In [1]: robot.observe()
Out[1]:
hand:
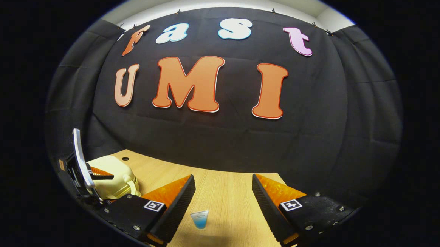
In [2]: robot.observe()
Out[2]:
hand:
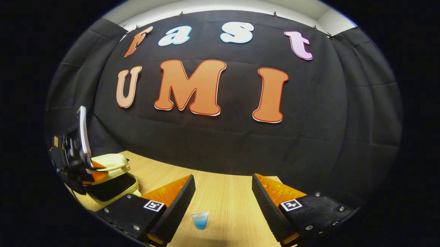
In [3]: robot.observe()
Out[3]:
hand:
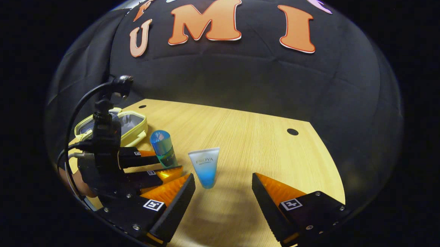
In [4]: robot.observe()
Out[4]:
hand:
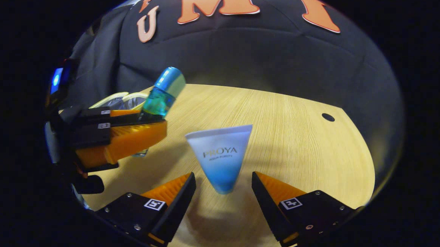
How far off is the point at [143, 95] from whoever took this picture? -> around 0.352m
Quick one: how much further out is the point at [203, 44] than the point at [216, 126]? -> around 0.109m
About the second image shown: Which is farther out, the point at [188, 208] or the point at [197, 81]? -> the point at [197, 81]
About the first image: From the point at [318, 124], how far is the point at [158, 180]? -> around 0.879m
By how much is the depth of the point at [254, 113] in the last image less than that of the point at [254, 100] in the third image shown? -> 0.200m
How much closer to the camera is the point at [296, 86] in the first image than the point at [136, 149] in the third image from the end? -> 0.151m
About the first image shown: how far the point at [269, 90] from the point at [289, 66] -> around 0.196m
